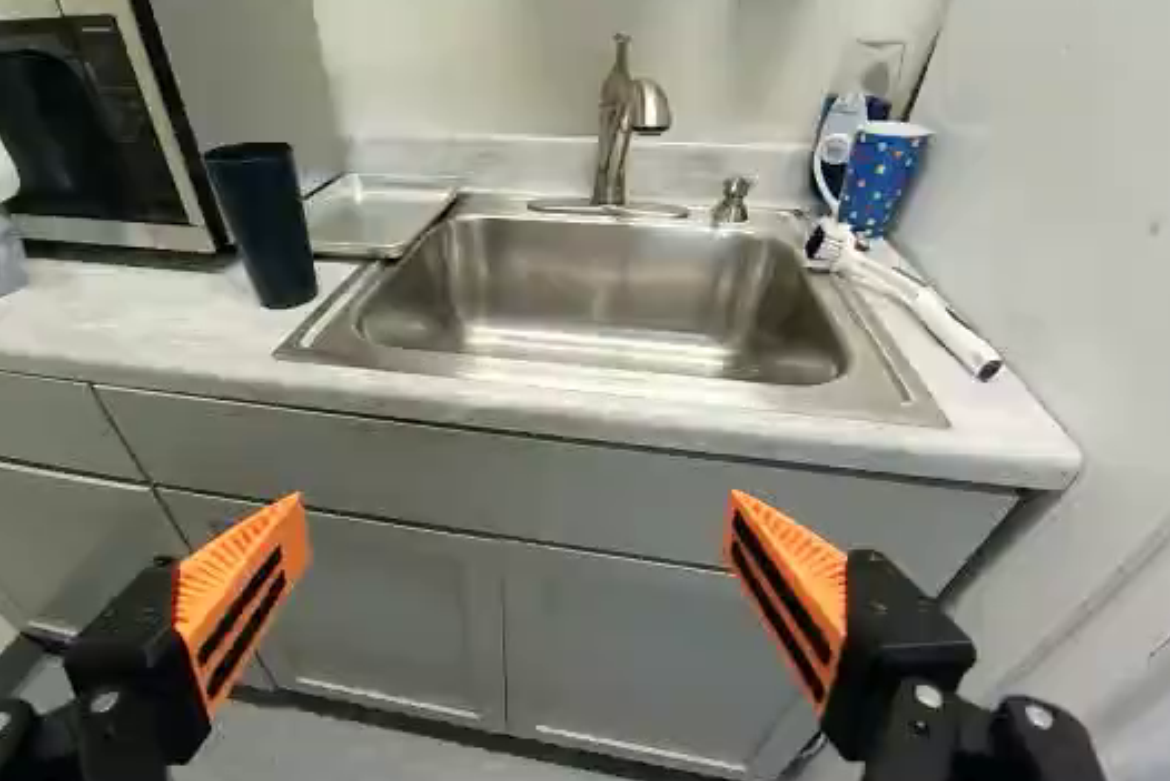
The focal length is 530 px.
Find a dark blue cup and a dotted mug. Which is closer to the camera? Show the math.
Dark blue cup: pixel (263, 225), depth ≈ 53.5 cm
Dotted mug: pixel (879, 172), depth ≈ 66.4 cm
Depths: 53.5 < 66.4
Closer: dark blue cup
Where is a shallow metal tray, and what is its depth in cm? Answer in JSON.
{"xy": [377, 216], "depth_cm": 79.3}
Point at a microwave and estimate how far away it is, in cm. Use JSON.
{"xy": [70, 112], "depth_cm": 57.9}
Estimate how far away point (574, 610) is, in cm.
61.0
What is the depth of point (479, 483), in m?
0.53
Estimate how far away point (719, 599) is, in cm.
54.9
